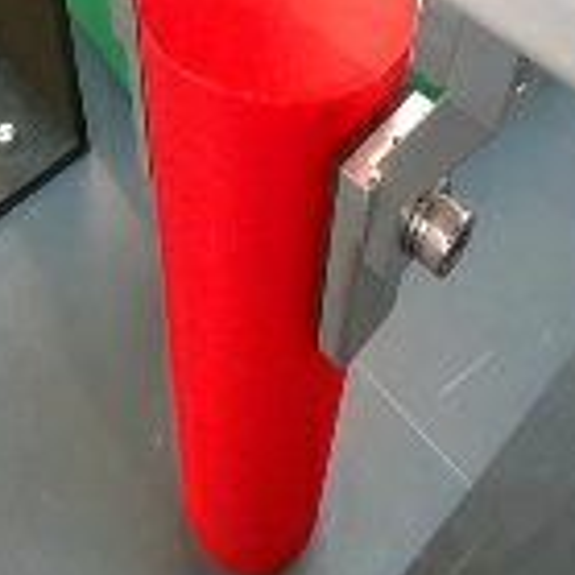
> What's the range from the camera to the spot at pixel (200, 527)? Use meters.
0.211 meters
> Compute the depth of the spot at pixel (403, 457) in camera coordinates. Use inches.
9.6 inches
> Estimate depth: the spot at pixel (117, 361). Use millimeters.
253 millimeters
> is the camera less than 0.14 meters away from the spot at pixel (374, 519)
no
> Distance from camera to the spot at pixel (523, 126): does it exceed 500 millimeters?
no
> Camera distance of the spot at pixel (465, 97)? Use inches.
4.2 inches
